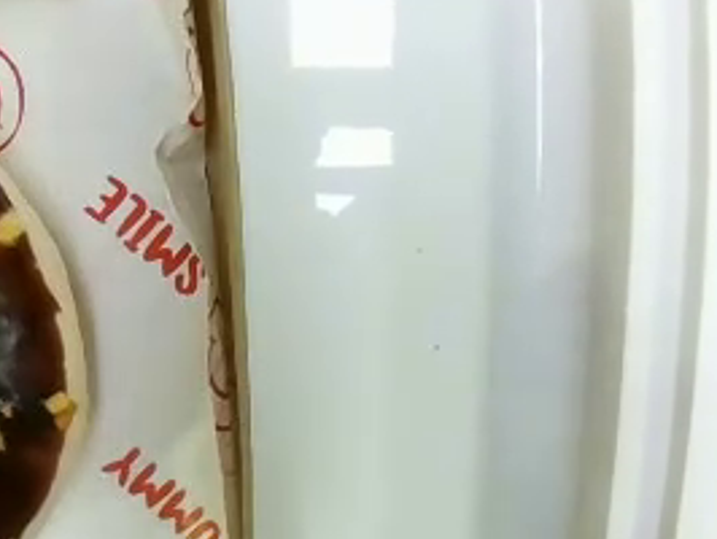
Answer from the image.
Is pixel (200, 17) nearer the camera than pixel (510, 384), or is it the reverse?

pixel (200, 17)

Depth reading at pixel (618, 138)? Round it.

0.13 meters

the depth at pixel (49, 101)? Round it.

0.13 meters

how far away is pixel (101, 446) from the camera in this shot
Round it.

0.15 meters

